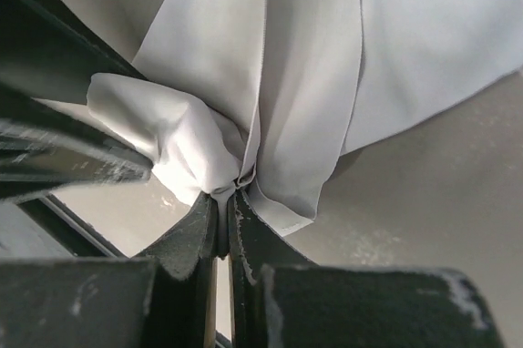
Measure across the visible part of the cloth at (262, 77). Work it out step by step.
True size: about 12.8 cm
Opposite edges: (93, 77), (499, 77)
Size in the image = 499 - 93 = 406 px
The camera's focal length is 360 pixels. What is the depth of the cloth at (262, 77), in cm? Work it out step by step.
Depth = focal length * true size / size in the image = 360 * 12.8 / 406 = 11.3 cm
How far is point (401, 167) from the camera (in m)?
0.114
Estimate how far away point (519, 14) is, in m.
0.086
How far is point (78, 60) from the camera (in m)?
0.125
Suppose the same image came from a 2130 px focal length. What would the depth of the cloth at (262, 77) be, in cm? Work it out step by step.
Depth = focal length * true size / size in the image = 2130 * 12.8 / 406 = 67.2 cm
